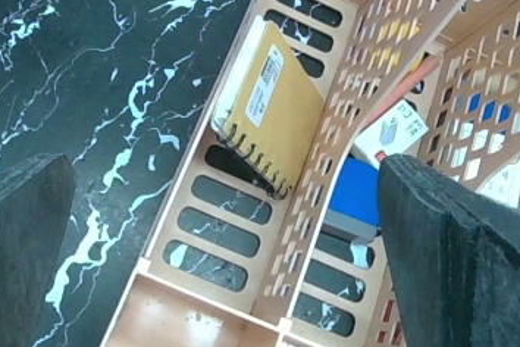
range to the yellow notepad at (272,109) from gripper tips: 21.5 centimeters
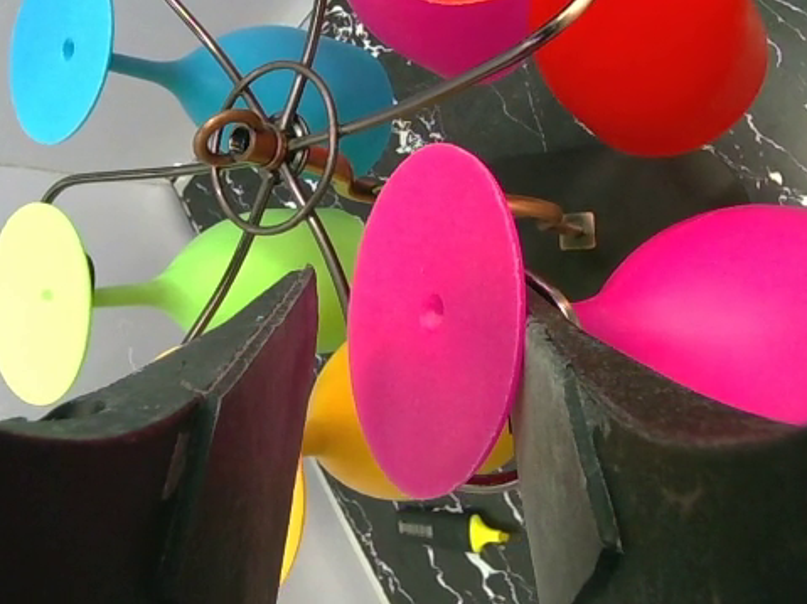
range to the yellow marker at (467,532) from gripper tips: 41.5 centimeters
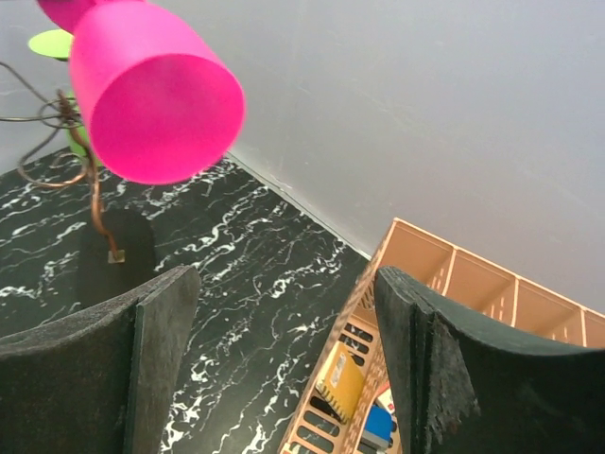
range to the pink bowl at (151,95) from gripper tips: 12.7 centimeters
